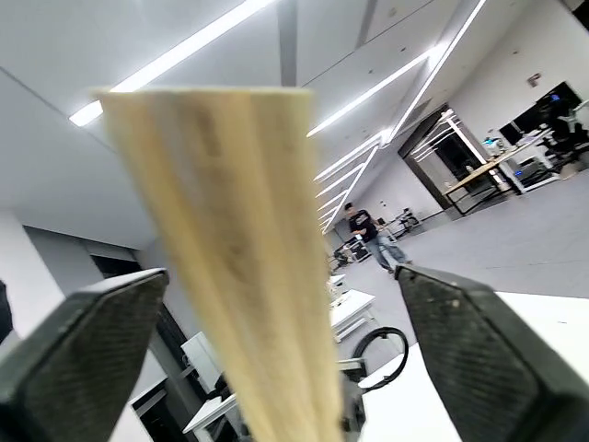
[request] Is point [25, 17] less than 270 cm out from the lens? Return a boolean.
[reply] True
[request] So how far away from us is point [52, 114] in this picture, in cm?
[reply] About 164.0 cm from the camera.
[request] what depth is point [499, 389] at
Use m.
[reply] It's about 0.055 m away.
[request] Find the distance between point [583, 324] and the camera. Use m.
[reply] Point [583, 324] sits about 0.470 m away.
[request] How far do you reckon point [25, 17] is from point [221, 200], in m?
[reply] Roughly 1.914 m.
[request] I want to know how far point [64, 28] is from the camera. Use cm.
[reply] 132.2 cm, roughly.
